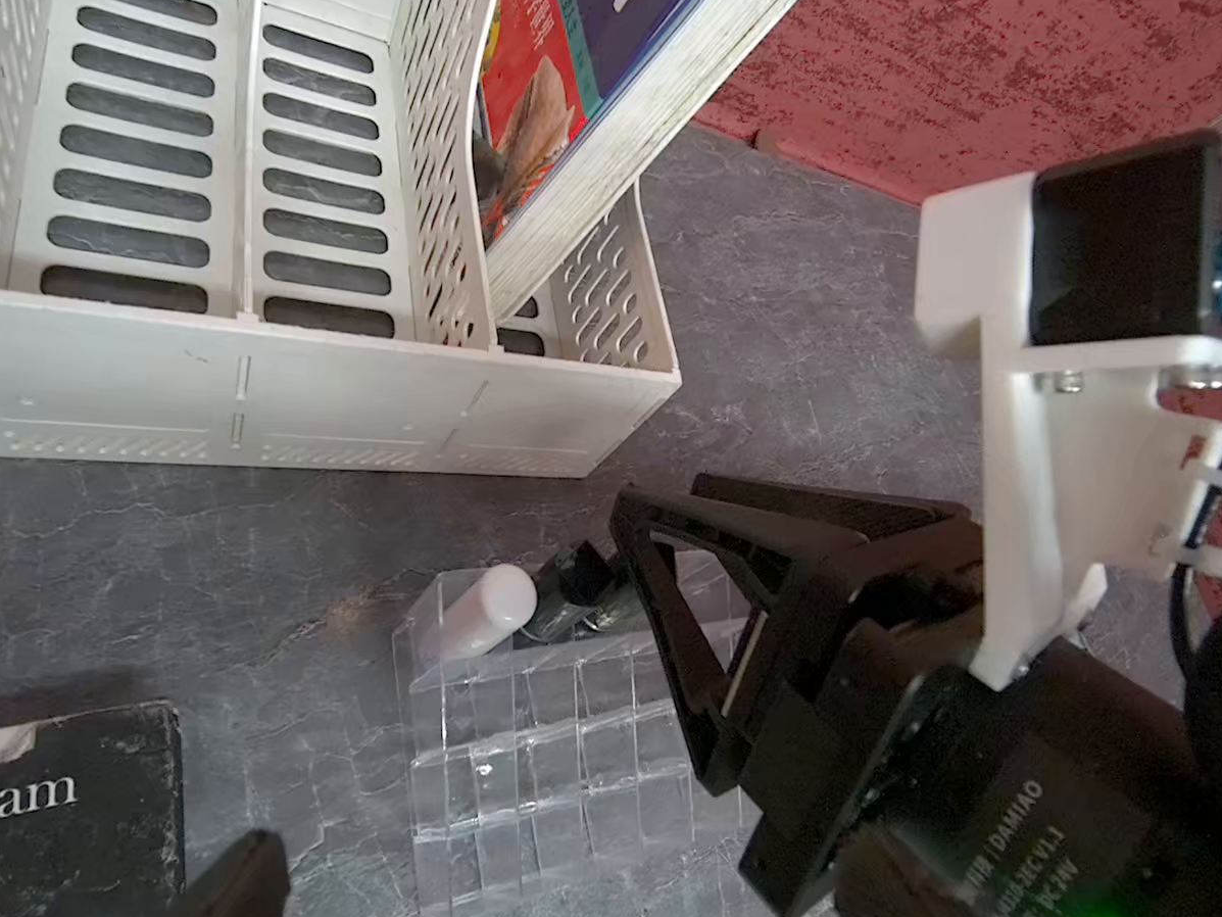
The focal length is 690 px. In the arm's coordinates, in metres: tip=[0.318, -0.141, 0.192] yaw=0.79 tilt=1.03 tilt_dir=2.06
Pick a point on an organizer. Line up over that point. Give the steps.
Organizer: pixel (30, 169)
Where the gripper would land: (332, 867)
Gap right in the image ≈ -0.157 m
Gap up in the image ≈ 0.235 m
Image right, in the arm's axes = (cos(yaw), sin(yaw)) = (cos(0.79), sin(0.79)) = (0.704, 0.710)
Image up, in the arm's axes = (-sin(yaw), cos(yaw)) = (-0.710, 0.704)
Move = gap right * image right + gap up * image up = -0.157 * (0.704, 0.710) + 0.235 * (-0.710, 0.704) = (-0.277, 0.054) m
Goal = tip + move = (0.318, -0.141) + (-0.277, 0.054) = (0.041, -0.087) m
Length of the move = sqrt((-0.277)^2 + 0.054^2) = 0.282 m
Lined up to begin with (within 0.02 m)? 0.282 >= 0.02, so no
